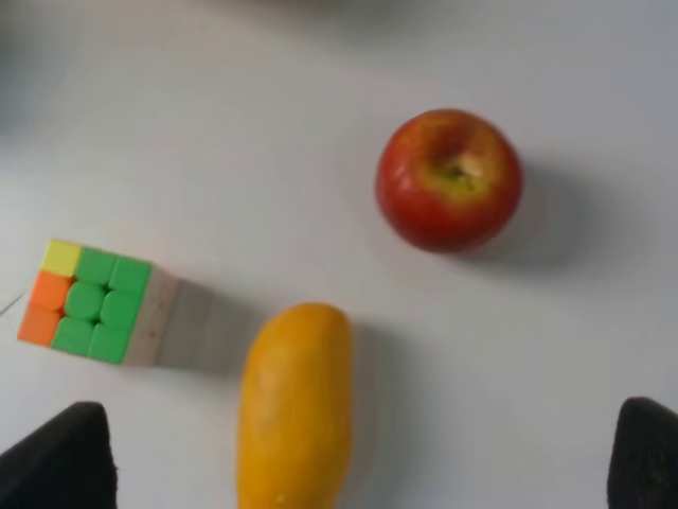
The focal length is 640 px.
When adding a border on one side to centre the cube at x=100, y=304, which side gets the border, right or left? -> left
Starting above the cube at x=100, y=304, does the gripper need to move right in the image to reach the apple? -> yes
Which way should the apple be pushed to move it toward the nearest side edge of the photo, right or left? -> right
